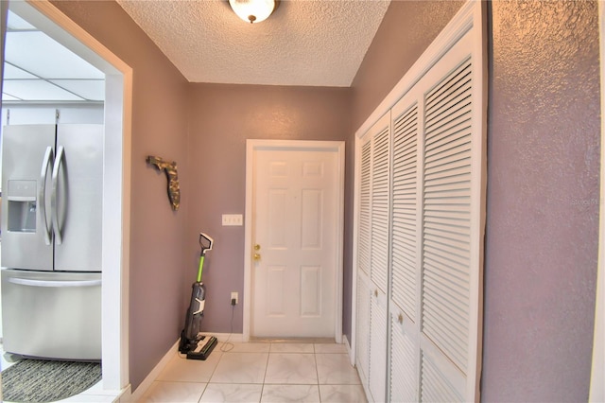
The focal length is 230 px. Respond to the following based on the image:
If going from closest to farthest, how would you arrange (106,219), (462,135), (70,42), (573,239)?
(573,239), (462,135), (70,42), (106,219)

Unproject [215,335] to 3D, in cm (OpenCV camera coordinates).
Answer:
(-91, 140, 242)

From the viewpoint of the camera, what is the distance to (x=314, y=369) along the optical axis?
6.54 ft

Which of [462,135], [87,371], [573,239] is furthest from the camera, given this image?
[87,371]

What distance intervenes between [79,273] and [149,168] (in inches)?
39.5

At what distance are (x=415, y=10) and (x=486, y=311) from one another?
1.24 m

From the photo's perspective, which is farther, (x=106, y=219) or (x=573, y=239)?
(x=106, y=219)

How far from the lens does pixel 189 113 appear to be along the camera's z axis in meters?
2.42

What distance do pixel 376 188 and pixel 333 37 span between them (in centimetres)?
116

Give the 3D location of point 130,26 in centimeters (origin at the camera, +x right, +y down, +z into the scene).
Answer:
(-117, -119, 158)

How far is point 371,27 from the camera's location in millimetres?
1595

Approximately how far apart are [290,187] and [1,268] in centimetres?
249

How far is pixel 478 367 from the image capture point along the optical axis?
625mm

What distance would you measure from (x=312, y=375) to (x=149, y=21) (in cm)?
294

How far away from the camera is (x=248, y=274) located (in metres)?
2.42

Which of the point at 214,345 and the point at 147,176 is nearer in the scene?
the point at 147,176

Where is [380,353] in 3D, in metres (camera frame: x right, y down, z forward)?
(0.48, 0.94, 1.43)

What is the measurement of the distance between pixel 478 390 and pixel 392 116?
118cm

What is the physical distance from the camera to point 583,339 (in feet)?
1.32

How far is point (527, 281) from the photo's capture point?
51 centimetres

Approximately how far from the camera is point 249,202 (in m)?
2.43

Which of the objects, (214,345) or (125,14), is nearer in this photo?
(125,14)

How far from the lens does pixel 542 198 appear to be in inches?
19.2
